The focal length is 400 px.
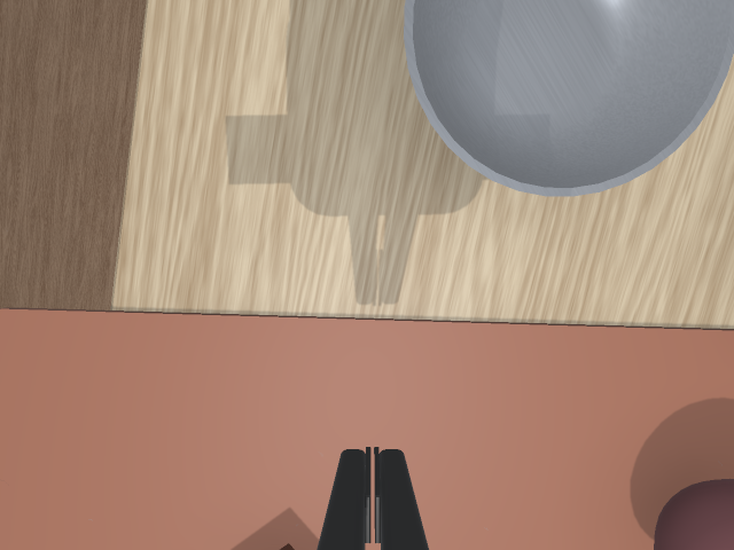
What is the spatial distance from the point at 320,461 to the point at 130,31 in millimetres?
1175

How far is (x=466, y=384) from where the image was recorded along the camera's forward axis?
0.579 ft

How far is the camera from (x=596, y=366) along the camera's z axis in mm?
176

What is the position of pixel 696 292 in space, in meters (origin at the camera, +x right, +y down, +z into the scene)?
(0.144, 0.008, 0.175)

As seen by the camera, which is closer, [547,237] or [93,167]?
[547,237]

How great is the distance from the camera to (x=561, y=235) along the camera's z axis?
0.560 feet

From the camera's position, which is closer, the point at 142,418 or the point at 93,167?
the point at 142,418

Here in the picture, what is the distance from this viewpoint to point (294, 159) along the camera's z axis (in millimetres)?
165

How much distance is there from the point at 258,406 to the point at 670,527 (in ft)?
0.577

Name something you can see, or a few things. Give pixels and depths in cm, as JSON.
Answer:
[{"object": "bowl", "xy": [567, 84], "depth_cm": 15.8}]

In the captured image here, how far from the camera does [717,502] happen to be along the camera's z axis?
0.153 meters

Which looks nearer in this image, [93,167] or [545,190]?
[545,190]

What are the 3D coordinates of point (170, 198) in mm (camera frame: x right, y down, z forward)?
(-82, -32, 167)

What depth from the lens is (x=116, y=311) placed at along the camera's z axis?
17.3 centimetres

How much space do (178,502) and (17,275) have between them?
3.948 ft

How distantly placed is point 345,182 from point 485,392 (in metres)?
0.110

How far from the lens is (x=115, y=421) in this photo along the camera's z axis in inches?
6.98

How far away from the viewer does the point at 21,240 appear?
3.401ft
